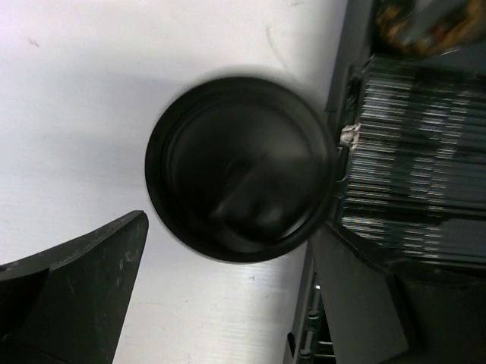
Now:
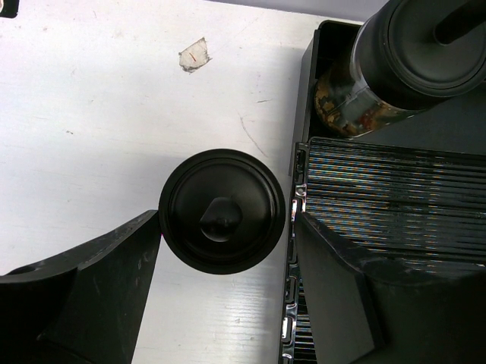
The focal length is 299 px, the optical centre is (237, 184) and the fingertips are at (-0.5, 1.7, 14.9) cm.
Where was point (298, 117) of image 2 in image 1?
[352, 27]
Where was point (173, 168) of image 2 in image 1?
[170, 100]
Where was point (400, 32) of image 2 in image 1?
out of view
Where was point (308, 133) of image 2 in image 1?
[367, 53]
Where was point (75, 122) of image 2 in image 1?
[40, 29]
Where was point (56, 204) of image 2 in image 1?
[29, 141]
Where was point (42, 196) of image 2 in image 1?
[11, 129]
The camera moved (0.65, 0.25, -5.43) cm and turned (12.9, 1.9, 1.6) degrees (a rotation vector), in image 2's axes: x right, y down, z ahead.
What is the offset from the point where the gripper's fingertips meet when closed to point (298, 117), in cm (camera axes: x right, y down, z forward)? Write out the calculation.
In image 1: (352, 27)
Lens distortion: small
With the camera's turn undone = (352, 27) rotated by (-12.9, -1.9, -1.6) degrees = (328, 104)
Disparity in x = 328 - 298 = 30 px
Pixels from centre = 328 - 237 = 91 px
Depth = (focal length * move right - pixels from centre * move ahead) / disparity = (299 * 0.65 - 91 * (-5.43)) / 30 = (194.35 - (-494.13)) / 30 = 688.48 / 30 = 22.9 cm
Right of the camera = (x - centre x) * depth / focal length = (298 - 237) * 22.9 / 299 = 4.7 cm
Down from the camera = (y - centre y) * depth / focal length = (117 - 184) * 22.9 / 299 = -5.1 cm
Offset = (right, down, depth) - fingertips = (4.7, -5.1, 22.9) - (-0.5, 1.7, 14.9) = (5.2, -6.8, 8.0) cm
If I closed now, would that point be between the fingertips? no
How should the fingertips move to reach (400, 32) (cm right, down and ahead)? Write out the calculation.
In image 1: out of view, so can't triangulate
Depth by eye ~ 14.3 cm
Right of the camera ~ 7.9 cm
Down from the camera ~ -7.4 cm
Offset = (right, down, depth) - fingertips = (7.9, -7.4, 14.3) - (-0.5, 1.7, 14.9) = (8.4, -9.1, -0.6) cm
If I closed now, would that point be between the fingertips? no
